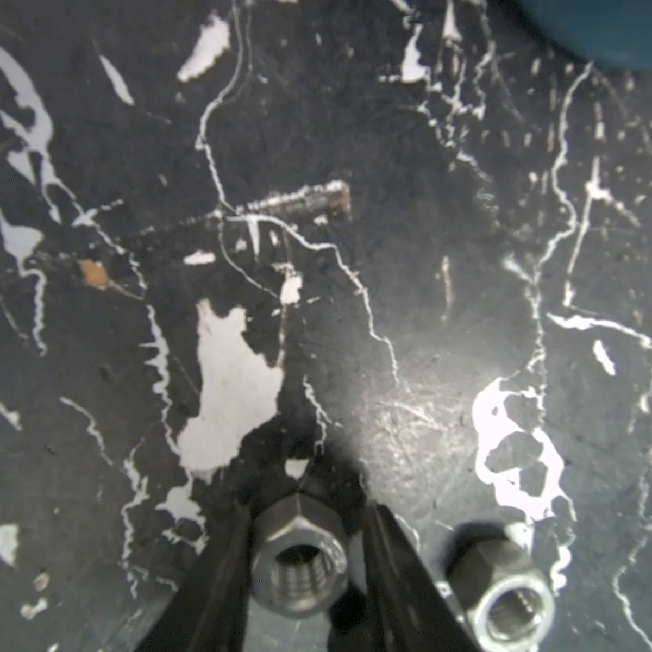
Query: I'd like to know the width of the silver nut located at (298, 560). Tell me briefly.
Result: Edge to edge, the silver nut located at (298, 560) spans 2.2 centimeters.
